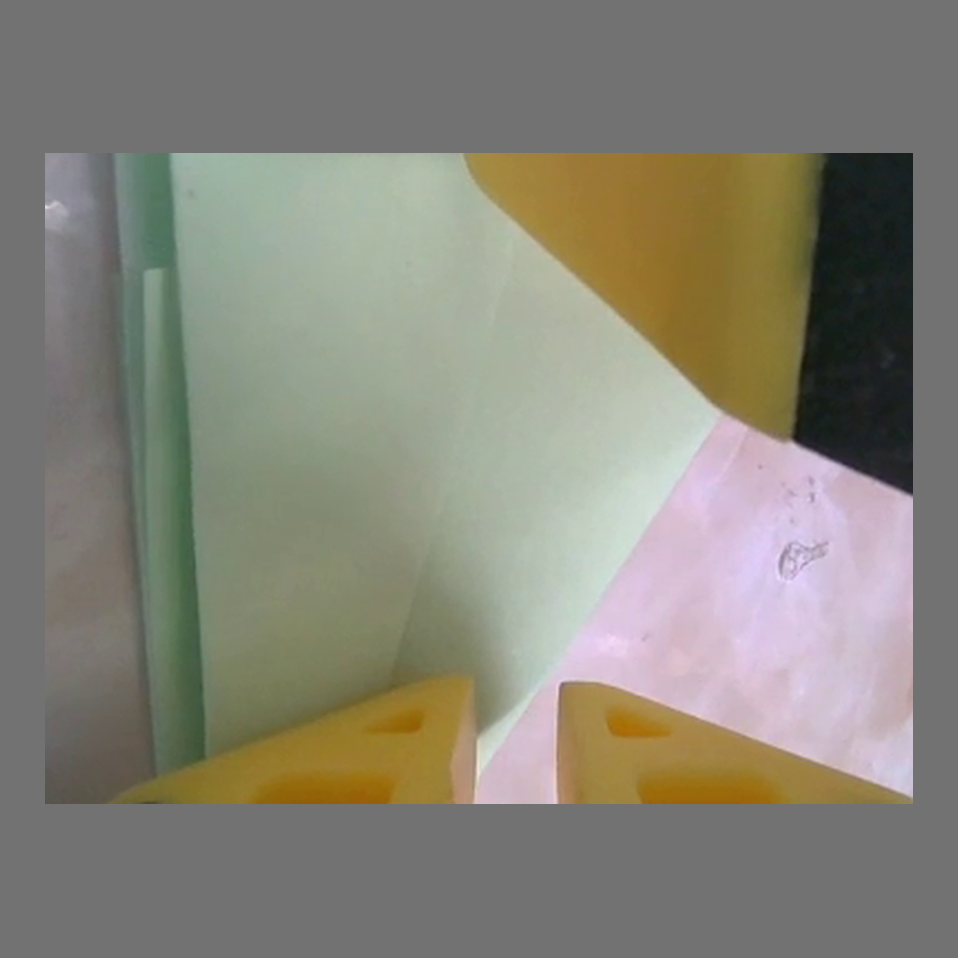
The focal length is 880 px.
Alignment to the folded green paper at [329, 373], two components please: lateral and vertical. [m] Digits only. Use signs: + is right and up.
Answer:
[-0.018, +0.038]
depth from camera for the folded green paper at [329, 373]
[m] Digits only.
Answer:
0.082
